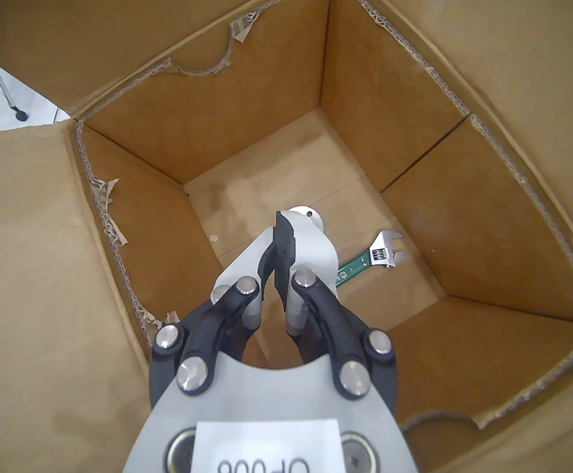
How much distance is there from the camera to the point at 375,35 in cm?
13.9

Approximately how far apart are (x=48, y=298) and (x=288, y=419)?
0.144m

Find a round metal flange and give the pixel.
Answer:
[308, 213]

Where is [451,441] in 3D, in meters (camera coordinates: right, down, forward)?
(0.088, 0.105, 0.095)

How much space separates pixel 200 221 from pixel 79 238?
168mm

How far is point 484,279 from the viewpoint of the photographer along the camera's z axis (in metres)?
0.168

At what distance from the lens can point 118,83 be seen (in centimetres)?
14.8

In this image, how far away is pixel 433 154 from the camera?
0.154 m

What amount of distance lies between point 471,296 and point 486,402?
0.124m

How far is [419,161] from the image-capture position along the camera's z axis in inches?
6.77

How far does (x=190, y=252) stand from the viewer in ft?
0.743

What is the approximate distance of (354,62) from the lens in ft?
0.578

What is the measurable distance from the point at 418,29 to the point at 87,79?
213mm

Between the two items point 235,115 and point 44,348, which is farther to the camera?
point 235,115

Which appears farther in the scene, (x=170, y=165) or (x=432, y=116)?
(x=170, y=165)

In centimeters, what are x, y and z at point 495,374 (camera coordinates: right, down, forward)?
(12.9, 8.3, 11.2)

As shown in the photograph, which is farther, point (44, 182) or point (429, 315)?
point (429, 315)

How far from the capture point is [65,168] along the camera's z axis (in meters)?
0.136
